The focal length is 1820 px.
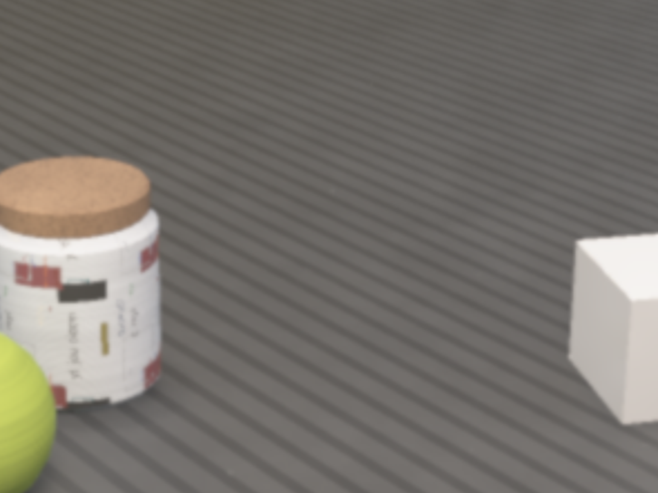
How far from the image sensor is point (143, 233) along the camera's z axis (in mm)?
843

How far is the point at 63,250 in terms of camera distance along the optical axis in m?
0.82

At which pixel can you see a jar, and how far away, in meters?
[76,277], 0.826 meters

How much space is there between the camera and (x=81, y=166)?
872mm

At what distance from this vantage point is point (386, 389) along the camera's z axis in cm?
88.5

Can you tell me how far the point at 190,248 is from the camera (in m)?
1.05

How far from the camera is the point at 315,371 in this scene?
90.2 cm
